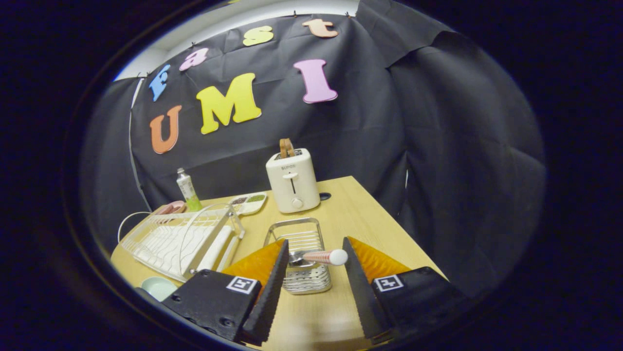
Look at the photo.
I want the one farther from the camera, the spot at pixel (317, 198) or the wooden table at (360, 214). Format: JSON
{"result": "spot at pixel (317, 198)"}
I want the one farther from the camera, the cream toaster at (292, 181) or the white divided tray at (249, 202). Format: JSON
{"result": "white divided tray"}
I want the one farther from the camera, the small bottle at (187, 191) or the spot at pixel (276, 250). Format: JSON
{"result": "small bottle at (187, 191)"}
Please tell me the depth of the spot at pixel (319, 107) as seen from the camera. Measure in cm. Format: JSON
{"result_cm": 65.8}
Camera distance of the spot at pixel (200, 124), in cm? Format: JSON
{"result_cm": 60.4}
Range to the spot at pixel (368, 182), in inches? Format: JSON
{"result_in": 30.2}
